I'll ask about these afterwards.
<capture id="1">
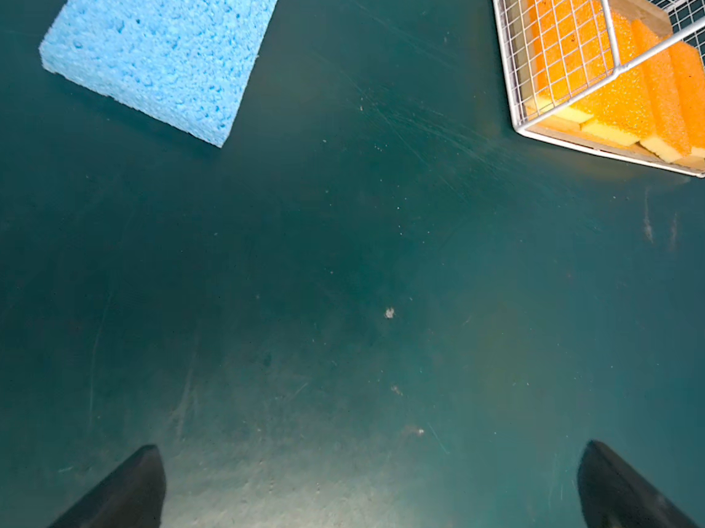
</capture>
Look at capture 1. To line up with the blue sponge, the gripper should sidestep left.
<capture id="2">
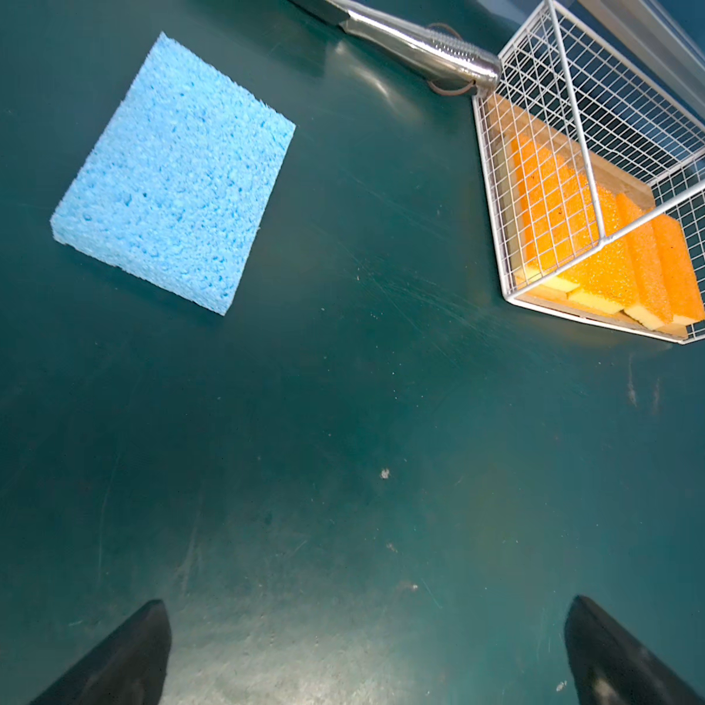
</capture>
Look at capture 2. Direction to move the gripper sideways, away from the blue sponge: right.
